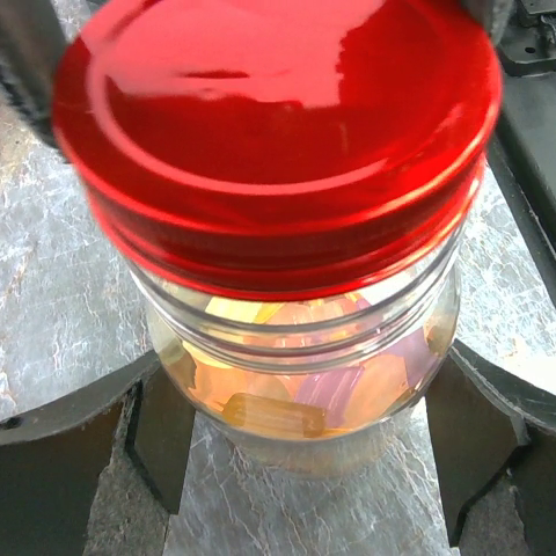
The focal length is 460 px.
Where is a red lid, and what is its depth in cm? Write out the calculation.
Pixel: (268, 150)
Edges: (63, 150), (483, 150)
Size in pixels = 483 - 63 = 420 px
Actual size ≈ 5.3 cm
Distance from the camera = focal length × actual size / size in pixels = 460 × 5.3 / 420 = 5.8 cm
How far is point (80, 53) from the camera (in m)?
0.064
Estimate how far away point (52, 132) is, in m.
0.066
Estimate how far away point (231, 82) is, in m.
0.061
